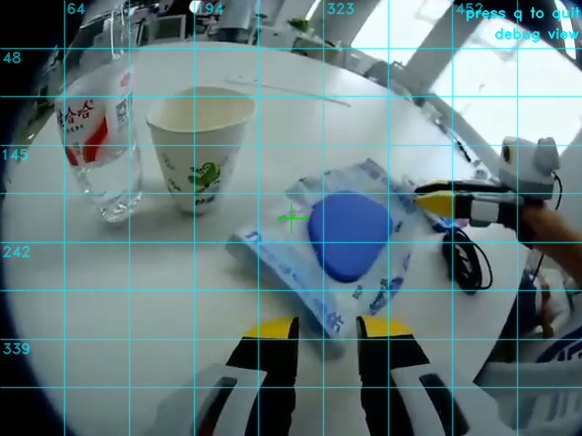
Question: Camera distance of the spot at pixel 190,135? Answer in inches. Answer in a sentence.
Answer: It's about 3.7 inches away.

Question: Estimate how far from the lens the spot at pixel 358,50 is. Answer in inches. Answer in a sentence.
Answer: It's 114.6 inches away.

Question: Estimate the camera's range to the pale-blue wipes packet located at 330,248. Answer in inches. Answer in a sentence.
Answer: Its depth is about 6.4 inches.

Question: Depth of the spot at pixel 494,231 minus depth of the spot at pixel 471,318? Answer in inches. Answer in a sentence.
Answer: That's about 7.9 inches.

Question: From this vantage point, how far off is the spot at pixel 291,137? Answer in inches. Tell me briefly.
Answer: About 10.4 inches from the camera.

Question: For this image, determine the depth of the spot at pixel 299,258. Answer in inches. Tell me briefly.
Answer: About 6.0 inches from the camera.

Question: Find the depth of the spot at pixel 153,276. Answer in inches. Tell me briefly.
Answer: About 4.7 inches.

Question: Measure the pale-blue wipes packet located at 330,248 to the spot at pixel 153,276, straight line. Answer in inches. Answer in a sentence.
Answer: It's about 5.4 inches.

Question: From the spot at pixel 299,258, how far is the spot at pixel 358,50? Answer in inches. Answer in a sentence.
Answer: That's roughly 174.2 inches.

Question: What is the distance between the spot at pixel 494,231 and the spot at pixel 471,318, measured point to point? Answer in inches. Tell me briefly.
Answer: 15.6 inches or so.

